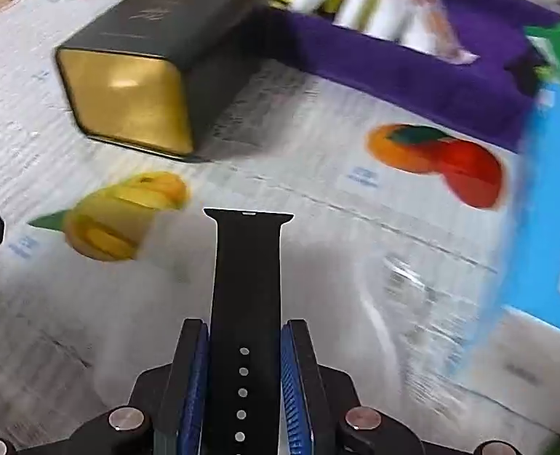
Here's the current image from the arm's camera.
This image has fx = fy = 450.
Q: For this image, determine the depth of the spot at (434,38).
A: The depth is 0.278 meters.
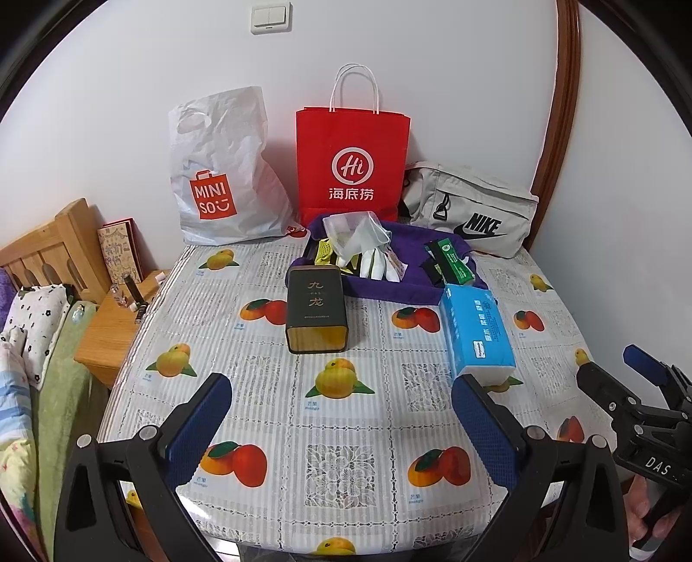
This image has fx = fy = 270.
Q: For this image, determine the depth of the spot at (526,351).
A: The depth is 0.384 meters.
